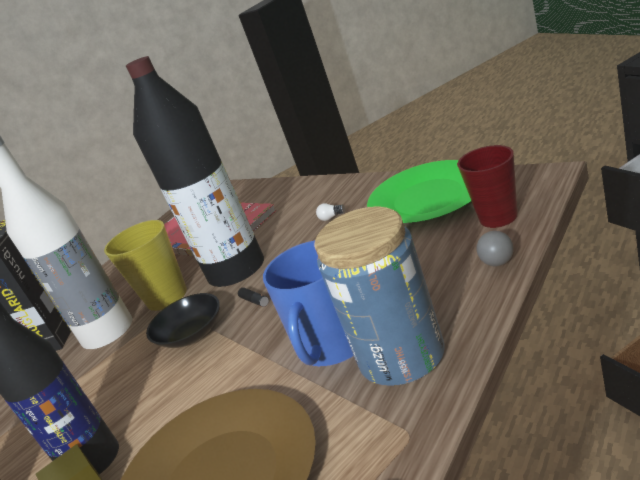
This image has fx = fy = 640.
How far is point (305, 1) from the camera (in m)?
3.493
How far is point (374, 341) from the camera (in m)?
0.581
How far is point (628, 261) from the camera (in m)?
2.065
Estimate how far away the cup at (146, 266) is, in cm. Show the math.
Actual span ≈ 7.2 cm
Edge pixels: (126, 279), (173, 251)
Apparent span = √((173 - 126)² + (279 - 251)²) = 55 px
Distance from the camera = focal length × actual span / apparent span = 640 × 7.2 / 55 = 83.8 cm
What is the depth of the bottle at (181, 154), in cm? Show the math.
Actual span ≈ 31.5 cm
Edge pixels: (134, 60), (244, 279)
Apparent span = √((244 - 134)² + (279 - 60)²) = 245 px
Distance from the camera = focal length × actual span / apparent span = 640 × 31.5 / 245 = 82.3 cm
